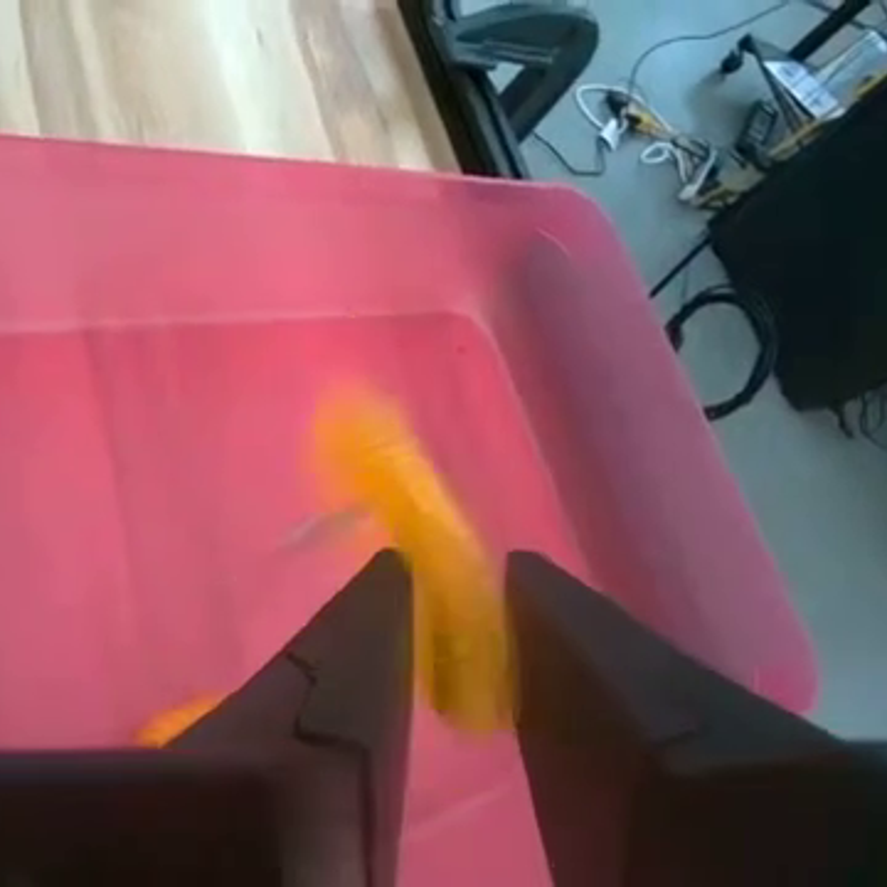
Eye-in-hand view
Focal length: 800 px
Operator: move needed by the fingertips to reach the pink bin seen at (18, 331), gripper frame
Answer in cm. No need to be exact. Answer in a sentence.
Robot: The fingertips will meet the pink bin seen at (18, 331) after a gripper-frame move of 11 cm left, 1 cm up and 13 cm forward.
